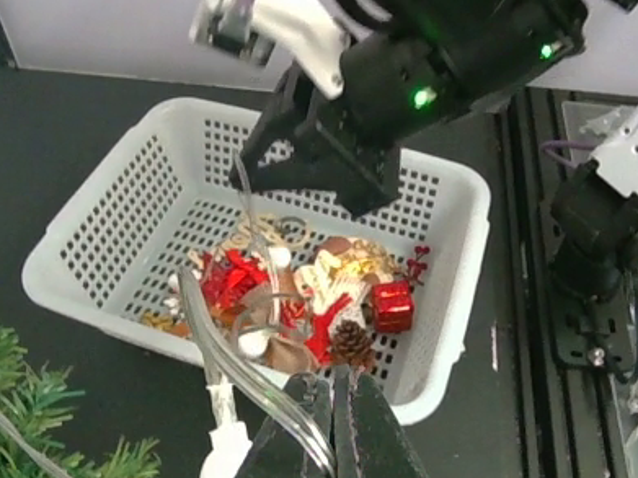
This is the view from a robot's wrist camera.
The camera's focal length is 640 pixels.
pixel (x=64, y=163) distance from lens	748 millimetres
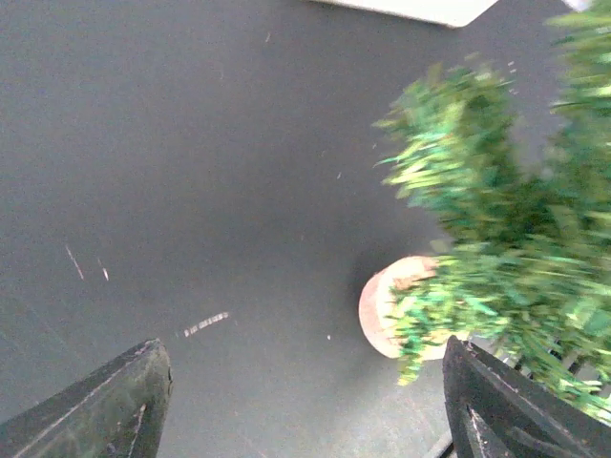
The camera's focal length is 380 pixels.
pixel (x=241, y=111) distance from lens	432 millimetres
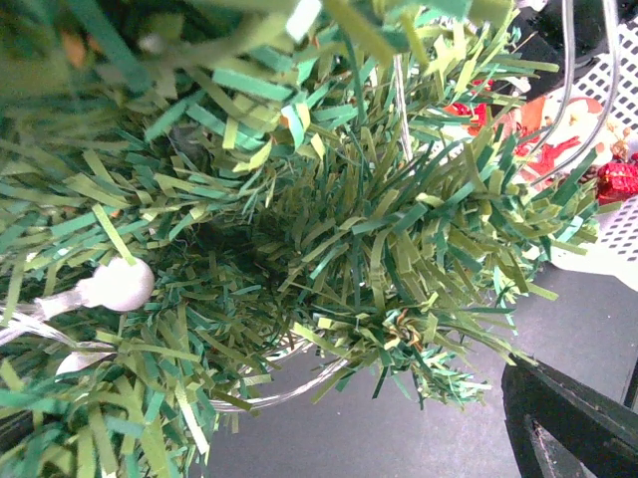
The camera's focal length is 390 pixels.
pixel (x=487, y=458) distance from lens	348 millimetres
